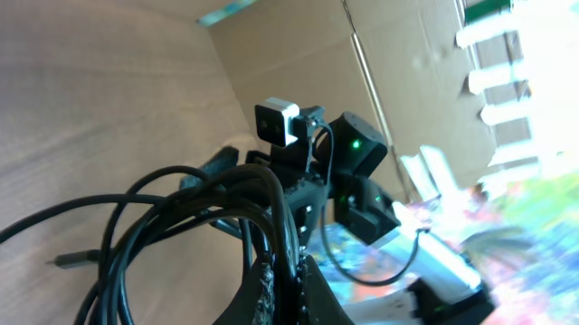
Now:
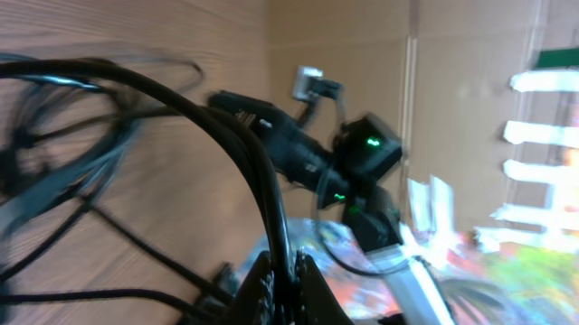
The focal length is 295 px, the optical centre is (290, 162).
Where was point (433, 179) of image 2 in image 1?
[421, 148]
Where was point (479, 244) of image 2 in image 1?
[485, 193]
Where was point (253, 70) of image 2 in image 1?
[226, 109]
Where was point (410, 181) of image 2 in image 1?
[402, 158]
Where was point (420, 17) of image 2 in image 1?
[354, 14]
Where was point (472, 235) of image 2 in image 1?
[478, 186]
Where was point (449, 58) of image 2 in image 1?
[392, 39]
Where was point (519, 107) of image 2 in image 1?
[470, 60]
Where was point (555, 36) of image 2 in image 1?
out of view
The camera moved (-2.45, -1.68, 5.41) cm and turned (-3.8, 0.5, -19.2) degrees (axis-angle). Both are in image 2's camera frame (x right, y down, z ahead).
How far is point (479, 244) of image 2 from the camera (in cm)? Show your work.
In image 1: (485, 193)
Lens distortion: small
With the camera's turn undone = (485, 193) rotated by (3.8, -0.5, 19.2) degrees = (462, 234)
Disparity in x = 462 - 479 = -17 px
Pixels from centre = 462 - 290 = 172 px
Depth = (focal length * move right - pixels from centre * move ahead) / disparity = (295 * (-2.45) - 172 * 5.41) / (-17) = (-722.75 - 930.52) / (-17) = -1653.27 / (-17) = 97.3 cm
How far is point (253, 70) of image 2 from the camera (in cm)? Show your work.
In image 1: (226, 109)
Lens distortion: small
With the camera's turn undone = (226, 109) rotated by (3.8, -0.5, 19.2) degrees = (247, 70)
Disparity in x = 247 - 253 = -6 px, too small to triangulate
Depth ≈ 85.5 cm
